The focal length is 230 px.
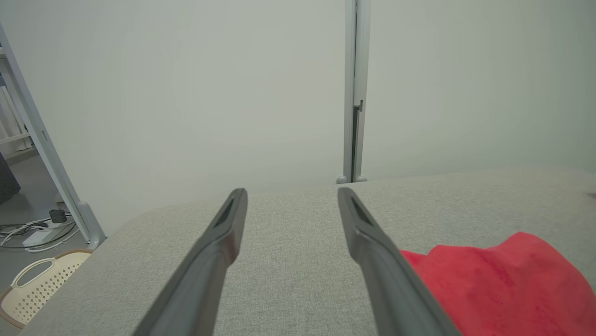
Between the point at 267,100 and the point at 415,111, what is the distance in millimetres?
487

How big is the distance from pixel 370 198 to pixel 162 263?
366 millimetres

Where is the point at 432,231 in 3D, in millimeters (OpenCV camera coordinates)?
(196, 78, 332)

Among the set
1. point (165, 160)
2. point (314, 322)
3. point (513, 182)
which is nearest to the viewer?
point (314, 322)

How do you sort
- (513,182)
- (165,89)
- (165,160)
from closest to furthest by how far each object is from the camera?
1. (513,182)
2. (165,89)
3. (165,160)

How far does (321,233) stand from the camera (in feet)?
1.15

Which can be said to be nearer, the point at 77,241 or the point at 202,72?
the point at 202,72

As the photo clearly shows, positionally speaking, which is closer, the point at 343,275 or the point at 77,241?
the point at 343,275

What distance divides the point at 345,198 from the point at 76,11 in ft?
3.09

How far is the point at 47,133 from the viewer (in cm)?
71.3

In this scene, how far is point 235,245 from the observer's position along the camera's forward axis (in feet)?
0.27

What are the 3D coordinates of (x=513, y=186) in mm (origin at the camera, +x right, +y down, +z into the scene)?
(439, 17, 452)

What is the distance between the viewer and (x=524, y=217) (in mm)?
352

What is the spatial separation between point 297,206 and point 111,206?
2.707 ft

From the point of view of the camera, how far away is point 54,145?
2.401ft

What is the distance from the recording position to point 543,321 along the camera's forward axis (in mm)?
182

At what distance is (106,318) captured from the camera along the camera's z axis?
24.9cm

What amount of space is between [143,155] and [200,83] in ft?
1.07

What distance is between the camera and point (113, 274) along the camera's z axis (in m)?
0.32

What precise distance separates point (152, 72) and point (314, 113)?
0.51 meters

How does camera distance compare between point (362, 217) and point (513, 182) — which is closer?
point (362, 217)

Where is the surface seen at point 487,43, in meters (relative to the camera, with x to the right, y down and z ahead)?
(0.576, -0.415, 0.666)

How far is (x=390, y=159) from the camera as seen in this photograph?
819 mm
